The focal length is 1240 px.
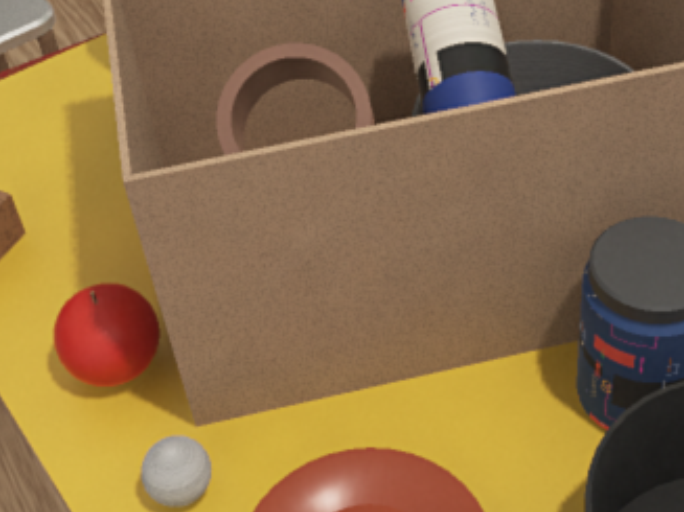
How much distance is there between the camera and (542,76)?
0.930 meters

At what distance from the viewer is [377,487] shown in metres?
0.766

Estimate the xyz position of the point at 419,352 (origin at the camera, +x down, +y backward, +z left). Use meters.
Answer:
(0.062, -0.813, -0.051)

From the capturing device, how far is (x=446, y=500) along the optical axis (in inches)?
29.56

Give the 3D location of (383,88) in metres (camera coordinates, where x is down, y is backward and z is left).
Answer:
(-0.133, -0.982, -0.033)

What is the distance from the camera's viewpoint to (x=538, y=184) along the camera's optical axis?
2.384 ft

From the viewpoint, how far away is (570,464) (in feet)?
2.537

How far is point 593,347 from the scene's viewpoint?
74.2 centimetres

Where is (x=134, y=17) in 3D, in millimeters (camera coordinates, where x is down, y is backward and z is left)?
(-171, -890, 149)

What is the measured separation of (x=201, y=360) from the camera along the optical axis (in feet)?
2.546

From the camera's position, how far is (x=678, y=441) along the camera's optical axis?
0.726 m

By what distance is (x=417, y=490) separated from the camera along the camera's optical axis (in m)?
0.759

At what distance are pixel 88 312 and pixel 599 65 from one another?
0.402 m

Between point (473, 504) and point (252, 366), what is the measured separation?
16.2 cm
